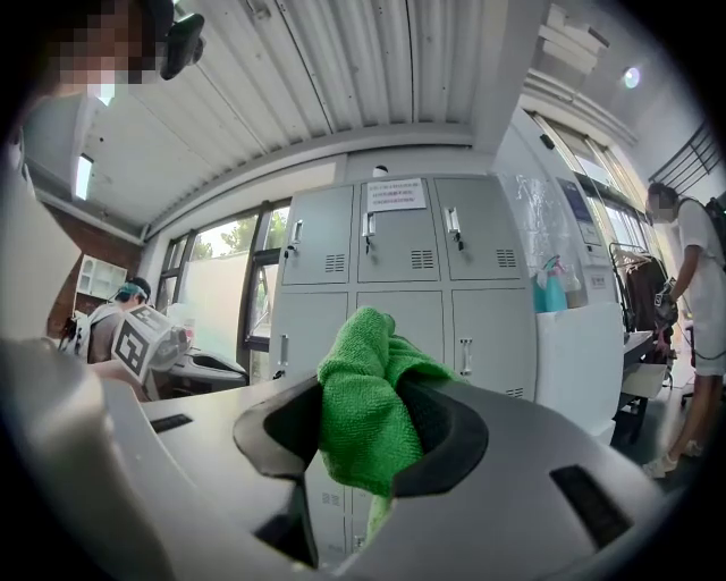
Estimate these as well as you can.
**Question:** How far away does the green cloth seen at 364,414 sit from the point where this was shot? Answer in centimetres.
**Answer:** 6.5 centimetres

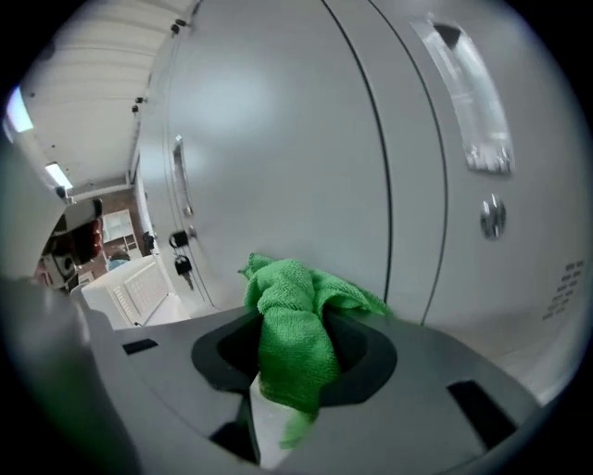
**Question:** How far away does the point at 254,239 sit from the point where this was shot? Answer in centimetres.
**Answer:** 12.0 centimetres

